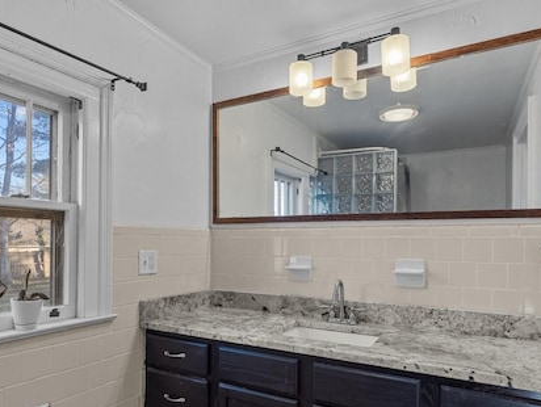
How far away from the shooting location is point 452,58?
1967 millimetres

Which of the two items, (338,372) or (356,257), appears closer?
(338,372)

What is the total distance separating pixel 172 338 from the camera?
76.8 inches

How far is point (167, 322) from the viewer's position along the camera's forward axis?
6.58 feet

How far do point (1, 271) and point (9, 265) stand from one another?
0.04m

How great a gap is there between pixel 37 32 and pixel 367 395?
1959 mm

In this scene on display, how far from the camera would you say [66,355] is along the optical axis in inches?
66.3

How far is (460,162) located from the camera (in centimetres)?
193

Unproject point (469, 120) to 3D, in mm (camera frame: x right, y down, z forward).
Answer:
(950, -392, 1948)

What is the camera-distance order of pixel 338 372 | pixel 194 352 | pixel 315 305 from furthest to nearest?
pixel 315 305
pixel 194 352
pixel 338 372

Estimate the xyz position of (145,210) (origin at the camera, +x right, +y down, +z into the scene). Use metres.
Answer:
(-0.68, 0.04, 2.12)

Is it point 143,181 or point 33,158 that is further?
point 143,181

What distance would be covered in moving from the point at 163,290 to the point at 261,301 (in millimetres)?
583

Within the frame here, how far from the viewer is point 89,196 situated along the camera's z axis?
1.85 metres

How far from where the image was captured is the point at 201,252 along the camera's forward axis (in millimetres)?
2495

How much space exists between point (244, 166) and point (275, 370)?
1.32 m

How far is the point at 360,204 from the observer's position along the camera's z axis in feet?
7.04

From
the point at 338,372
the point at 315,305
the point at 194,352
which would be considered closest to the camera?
the point at 338,372

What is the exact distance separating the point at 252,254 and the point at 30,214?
122 centimetres

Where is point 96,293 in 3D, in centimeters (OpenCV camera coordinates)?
(-83, 43, 184)

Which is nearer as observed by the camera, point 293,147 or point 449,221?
point 449,221

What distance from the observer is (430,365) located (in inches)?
53.7

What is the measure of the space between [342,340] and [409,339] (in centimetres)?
34
